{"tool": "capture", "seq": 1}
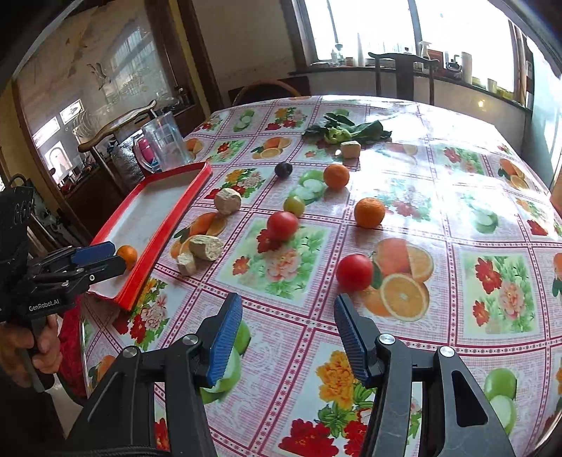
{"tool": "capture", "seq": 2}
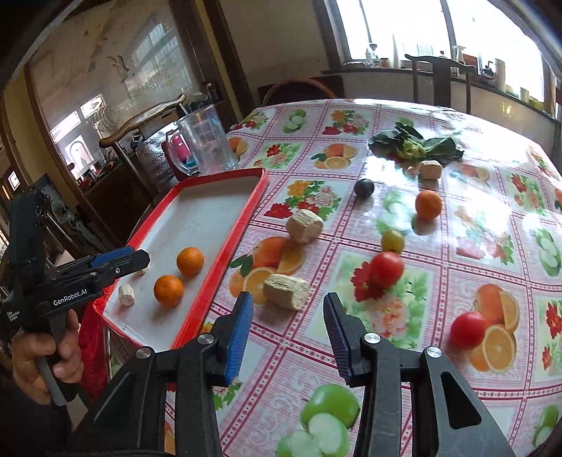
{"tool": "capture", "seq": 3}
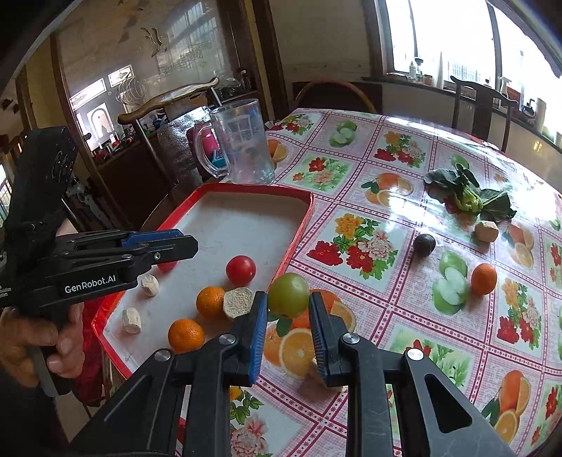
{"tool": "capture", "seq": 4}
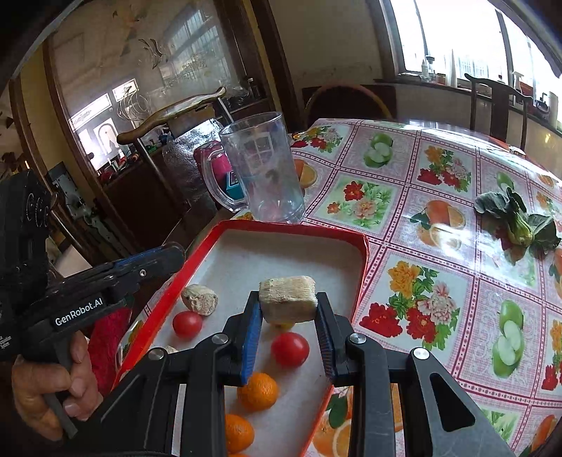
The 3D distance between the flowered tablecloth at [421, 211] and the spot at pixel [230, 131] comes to 276 millimeters.
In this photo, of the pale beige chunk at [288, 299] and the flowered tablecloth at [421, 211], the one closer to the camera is the pale beige chunk.
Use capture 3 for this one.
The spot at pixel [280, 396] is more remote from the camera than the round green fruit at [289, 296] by 28 millimeters.
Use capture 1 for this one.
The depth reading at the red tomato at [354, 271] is 168 millimeters.
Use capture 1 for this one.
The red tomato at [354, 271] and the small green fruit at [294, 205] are 113 millimeters apart.
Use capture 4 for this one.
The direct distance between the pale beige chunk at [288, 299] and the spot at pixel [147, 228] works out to 1208 millimeters.
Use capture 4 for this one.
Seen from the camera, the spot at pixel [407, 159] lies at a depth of 305 millimeters.
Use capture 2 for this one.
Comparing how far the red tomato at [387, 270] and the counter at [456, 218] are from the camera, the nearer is the red tomato.
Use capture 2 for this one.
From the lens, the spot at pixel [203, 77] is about 1242 millimeters away.
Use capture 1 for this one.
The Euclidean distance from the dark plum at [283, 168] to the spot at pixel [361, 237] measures 164 millimeters.
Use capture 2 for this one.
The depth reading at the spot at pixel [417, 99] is 972 millimeters.
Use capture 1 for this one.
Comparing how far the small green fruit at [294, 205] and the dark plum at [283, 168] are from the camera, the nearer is the small green fruit.
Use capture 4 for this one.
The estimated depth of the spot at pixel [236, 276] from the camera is 257 millimeters.
